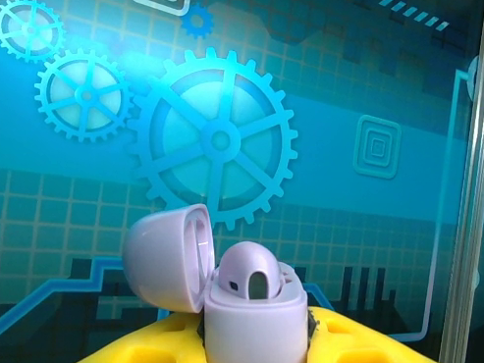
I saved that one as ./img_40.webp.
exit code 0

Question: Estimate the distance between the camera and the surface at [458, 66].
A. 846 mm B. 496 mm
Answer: A

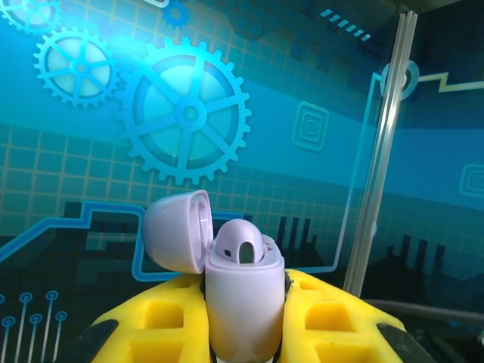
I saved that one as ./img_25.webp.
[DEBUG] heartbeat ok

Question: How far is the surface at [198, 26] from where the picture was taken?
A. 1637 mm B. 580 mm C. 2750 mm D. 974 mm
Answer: B

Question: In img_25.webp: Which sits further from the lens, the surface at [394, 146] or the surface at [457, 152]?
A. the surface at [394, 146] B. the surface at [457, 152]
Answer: A

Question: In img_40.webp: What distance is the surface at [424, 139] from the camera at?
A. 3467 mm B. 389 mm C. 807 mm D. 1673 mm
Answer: C

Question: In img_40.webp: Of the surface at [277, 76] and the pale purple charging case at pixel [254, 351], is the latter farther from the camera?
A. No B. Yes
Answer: A

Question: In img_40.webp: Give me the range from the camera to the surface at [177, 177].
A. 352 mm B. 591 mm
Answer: B

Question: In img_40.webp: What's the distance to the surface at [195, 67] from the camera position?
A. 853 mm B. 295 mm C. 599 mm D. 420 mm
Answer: C

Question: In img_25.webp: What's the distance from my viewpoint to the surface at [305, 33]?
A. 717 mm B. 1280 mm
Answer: A

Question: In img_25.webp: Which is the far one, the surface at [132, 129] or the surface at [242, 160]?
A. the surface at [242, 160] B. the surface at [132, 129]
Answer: A

